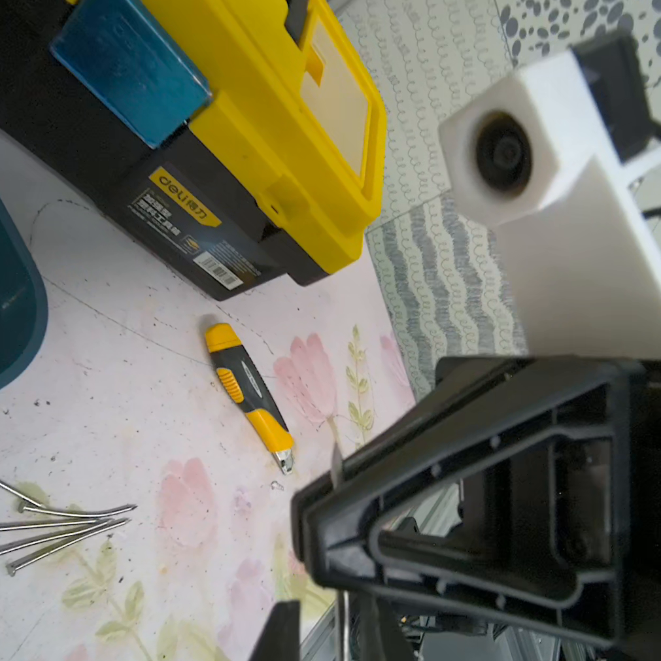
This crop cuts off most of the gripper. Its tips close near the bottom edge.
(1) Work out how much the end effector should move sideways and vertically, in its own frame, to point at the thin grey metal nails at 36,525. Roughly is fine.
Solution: Left by 18 cm and down by 11 cm
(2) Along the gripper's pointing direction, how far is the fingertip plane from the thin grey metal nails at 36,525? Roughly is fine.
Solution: 14 cm
